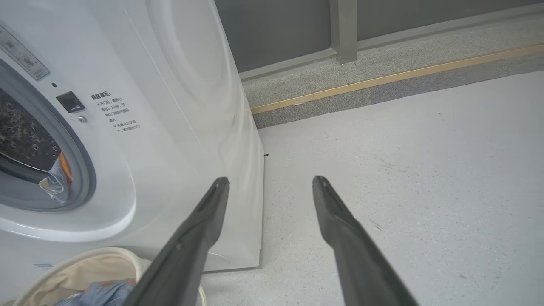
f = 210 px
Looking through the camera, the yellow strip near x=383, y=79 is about 83 cm away.
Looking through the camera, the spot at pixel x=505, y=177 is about 51 cm away.
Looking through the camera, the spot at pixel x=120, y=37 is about 19 cm away.
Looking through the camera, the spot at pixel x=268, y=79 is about 107 cm away.
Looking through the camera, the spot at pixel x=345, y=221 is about 8 cm away.
